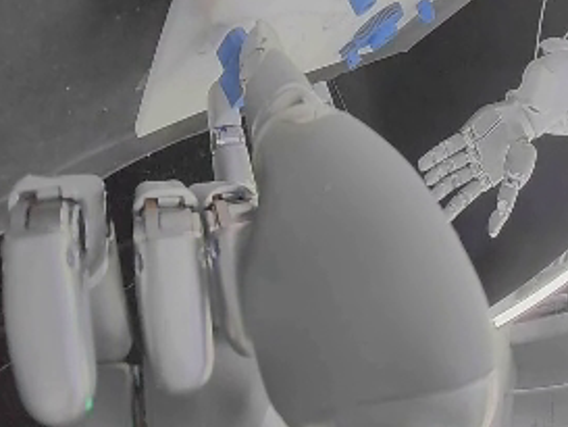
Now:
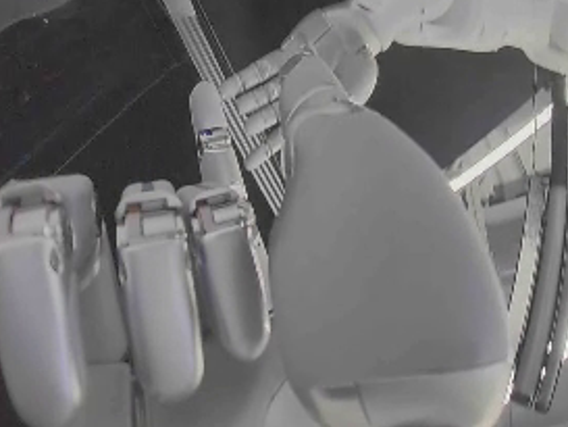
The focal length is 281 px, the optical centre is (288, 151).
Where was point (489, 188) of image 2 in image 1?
out of view
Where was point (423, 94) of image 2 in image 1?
[540, 184]
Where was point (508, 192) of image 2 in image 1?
out of view
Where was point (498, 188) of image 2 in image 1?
out of view
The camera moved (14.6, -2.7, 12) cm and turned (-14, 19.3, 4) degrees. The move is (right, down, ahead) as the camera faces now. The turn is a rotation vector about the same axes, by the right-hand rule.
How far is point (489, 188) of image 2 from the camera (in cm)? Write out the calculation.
In image 1: out of view, so can't triangulate
Estimated depth ~ 293.7 cm
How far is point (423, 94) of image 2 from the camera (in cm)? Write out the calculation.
In image 1: (540, 184)
Lens distortion: too large to triangulate
Estimated depth ~ 107.1 cm
